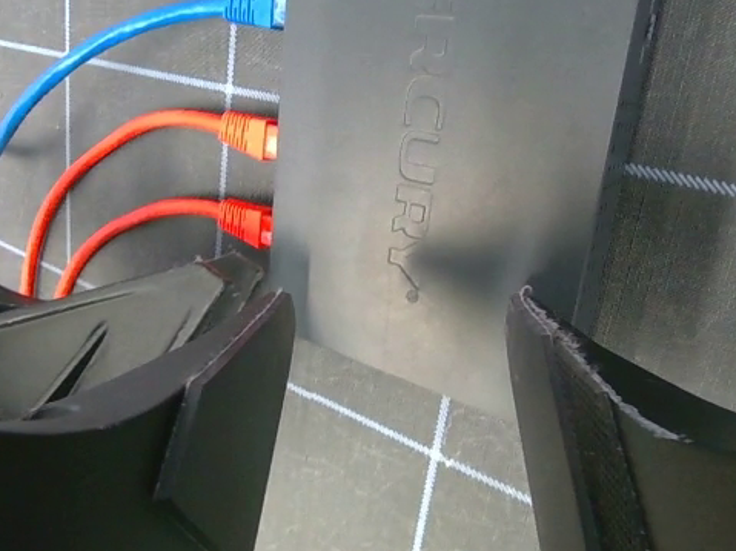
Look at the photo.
**Let me know the depth of pixel (446, 511). In m, please.**
It's 0.211 m away.

**What distance is pixel (575, 178) from the camera at? In m, please.**
Close to 0.136 m.

**Give me the range from the camera to pixel (243, 318). In m, please.**
Close to 0.126 m.

**What is the direct line distance between pixel (575, 178) and pixel (446, 511)? In m, please.**
0.130 m or so.

**Estimate the camera's range to pixel (34, 3). In m, please.**
0.282 m, roughly.

**Give me the depth of pixel (235, 370). In m, please.**
Maybe 0.106 m.

**Estimate depth: pixel (604, 296). In m, please.**
I'd estimate 0.164 m.

